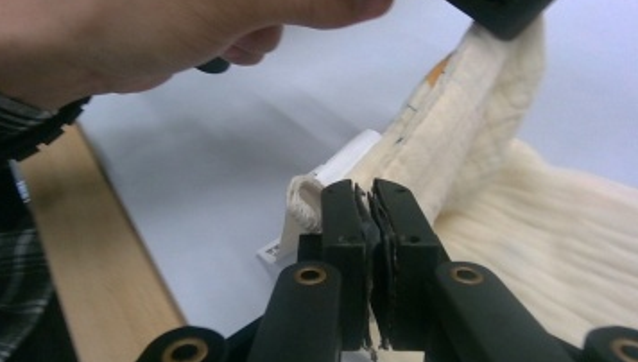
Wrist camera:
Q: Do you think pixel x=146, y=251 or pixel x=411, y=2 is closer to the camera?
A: In the depth comparison of pixel x=146, y=251 and pixel x=411, y=2, the closer one is pixel x=146, y=251.
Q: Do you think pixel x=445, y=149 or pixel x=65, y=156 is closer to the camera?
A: In the depth comparison of pixel x=445, y=149 and pixel x=65, y=156, the closer one is pixel x=445, y=149.
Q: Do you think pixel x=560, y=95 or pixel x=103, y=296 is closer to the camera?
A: In the depth comparison of pixel x=560, y=95 and pixel x=103, y=296, the closer one is pixel x=103, y=296.
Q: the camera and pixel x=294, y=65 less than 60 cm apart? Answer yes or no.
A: Yes.
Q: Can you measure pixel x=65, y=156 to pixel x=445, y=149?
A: Measured point to point, pixel x=65, y=156 and pixel x=445, y=149 are 24.6 cm apart.
